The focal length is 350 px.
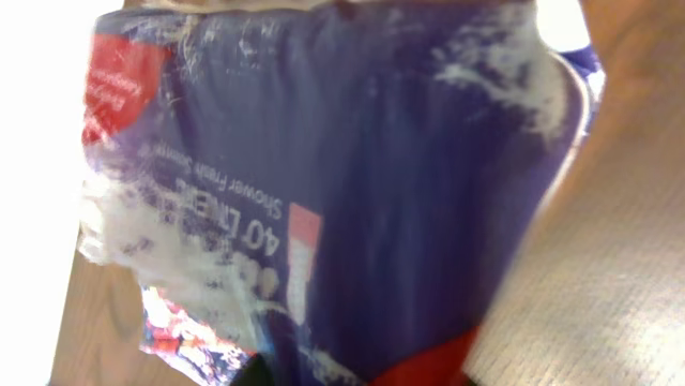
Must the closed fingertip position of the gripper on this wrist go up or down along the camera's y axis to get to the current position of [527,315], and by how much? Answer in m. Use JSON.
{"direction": "down", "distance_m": 0.034}

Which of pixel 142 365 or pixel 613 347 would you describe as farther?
pixel 142 365

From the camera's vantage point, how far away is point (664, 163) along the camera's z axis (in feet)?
0.527

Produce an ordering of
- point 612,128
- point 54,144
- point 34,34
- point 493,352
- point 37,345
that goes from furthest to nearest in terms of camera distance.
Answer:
point 37,345 > point 54,144 > point 34,34 > point 493,352 > point 612,128

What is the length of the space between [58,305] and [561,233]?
471 millimetres

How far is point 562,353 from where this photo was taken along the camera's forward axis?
18.8cm

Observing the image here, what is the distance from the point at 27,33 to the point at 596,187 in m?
0.377

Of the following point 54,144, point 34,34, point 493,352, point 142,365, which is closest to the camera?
point 493,352

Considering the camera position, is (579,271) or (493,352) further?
(493,352)

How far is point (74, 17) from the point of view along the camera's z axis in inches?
10.44

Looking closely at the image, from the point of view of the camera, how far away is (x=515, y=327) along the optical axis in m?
0.196

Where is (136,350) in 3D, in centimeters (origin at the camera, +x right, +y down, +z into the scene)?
(-19.4, 15.1, 32.8)

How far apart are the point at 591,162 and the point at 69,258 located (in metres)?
0.449

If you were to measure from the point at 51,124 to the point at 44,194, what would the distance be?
0.068m

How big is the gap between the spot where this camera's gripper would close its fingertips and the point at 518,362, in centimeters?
15.8

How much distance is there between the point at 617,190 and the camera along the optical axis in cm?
16.9

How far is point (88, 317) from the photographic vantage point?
0.353 meters

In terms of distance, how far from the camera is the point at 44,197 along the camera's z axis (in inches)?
12.32

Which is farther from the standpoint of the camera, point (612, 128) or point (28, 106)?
point (28, 106)

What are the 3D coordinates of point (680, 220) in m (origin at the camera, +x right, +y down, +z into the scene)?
(0.159, 0.013, 0.161)

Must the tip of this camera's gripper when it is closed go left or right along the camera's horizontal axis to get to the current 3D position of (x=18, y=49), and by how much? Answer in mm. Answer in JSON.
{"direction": "left", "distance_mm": 230}

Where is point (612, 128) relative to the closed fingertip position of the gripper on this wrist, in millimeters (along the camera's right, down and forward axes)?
(133, -66, 72)

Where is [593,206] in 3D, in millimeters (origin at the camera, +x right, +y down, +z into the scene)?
(128, 7, 174)

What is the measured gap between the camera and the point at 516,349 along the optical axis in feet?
0.645

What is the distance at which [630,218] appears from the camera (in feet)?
0.551

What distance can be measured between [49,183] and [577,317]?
0.416 meters

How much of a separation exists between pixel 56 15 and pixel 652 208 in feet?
1.296
